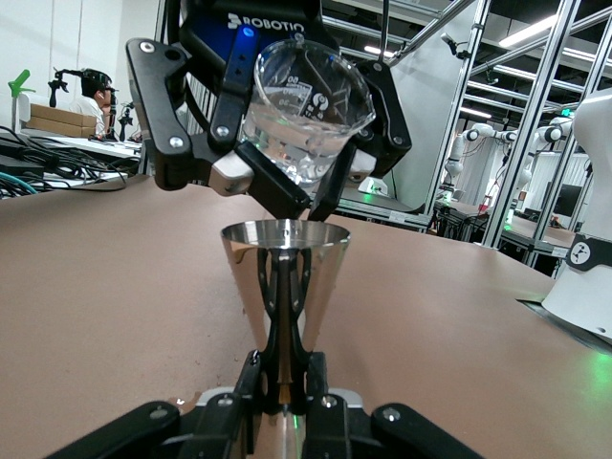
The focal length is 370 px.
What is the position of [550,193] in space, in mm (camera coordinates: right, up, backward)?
(1256, 208, -1913)

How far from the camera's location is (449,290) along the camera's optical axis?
66.8 centimetres

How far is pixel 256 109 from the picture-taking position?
188mm

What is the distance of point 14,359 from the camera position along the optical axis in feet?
0.851

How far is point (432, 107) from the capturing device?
215.0 centimetres

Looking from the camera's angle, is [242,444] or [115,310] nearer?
[242,444]

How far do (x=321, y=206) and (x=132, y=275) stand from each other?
31.9 centimetres

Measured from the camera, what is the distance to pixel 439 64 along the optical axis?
7.123 ft

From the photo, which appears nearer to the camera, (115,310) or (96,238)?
(115,310)

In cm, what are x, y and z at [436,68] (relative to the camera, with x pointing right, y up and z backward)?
(76.5, 99.3, -221.1)

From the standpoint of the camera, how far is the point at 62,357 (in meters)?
0.271

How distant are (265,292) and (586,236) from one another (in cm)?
65.7

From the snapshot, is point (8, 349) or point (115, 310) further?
point (115, 310)

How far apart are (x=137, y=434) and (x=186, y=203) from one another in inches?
34.55

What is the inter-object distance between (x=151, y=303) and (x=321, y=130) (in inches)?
11.36

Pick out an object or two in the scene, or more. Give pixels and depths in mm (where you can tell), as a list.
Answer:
- metal cup (285, 277): 117 mm
- glass beaker (304, 106)

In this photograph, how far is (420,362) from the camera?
38.3 centimetres

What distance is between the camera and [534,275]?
975 millimetres
